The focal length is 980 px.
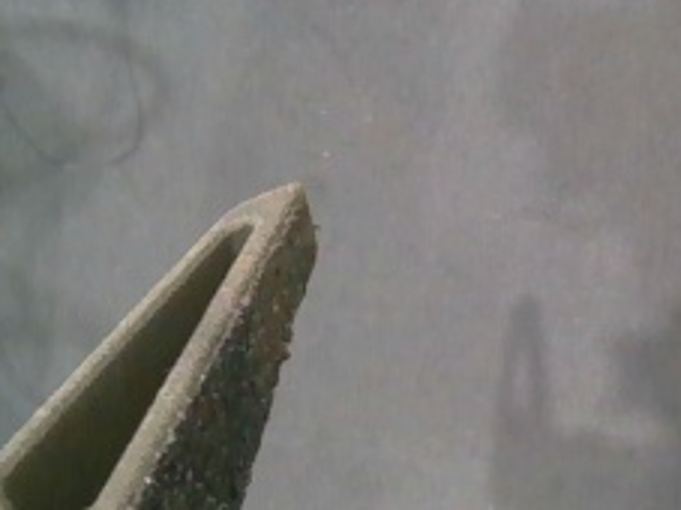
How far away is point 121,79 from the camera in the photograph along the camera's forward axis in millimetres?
338

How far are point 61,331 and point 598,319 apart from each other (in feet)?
0.560

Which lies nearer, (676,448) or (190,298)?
(190,298)

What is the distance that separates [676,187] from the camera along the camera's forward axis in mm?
277

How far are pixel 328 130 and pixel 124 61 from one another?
0.071 meters

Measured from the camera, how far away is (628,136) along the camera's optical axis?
282 millimetres

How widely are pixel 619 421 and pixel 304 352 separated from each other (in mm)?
99

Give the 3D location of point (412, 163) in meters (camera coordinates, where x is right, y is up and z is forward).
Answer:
(0.023, 0.028, 0.304)

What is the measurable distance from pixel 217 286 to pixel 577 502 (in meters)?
0.203

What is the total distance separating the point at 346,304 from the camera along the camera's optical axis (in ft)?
1.016

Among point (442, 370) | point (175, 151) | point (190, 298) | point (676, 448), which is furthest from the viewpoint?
point (175, 151)

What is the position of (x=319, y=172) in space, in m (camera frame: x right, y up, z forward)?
(-0.005, 0.026, 0.314)

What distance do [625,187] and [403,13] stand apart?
0.088 meters

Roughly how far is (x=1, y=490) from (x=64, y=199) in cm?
26.2

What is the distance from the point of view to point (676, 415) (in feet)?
0.899

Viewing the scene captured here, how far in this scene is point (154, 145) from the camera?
33.3 cm

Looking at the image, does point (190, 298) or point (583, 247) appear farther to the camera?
point (583, 247)

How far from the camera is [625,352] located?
28.0 cm

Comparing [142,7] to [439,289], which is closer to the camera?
[439,289]

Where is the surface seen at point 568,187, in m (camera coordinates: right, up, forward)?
(0.068, 0.020, 0.288)

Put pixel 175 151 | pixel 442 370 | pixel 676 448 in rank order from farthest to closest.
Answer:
pixel 175 151 → pixel 442 370 → pixel 676 448

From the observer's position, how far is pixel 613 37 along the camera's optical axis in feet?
0.935

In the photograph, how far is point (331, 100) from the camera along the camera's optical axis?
1.030 ft
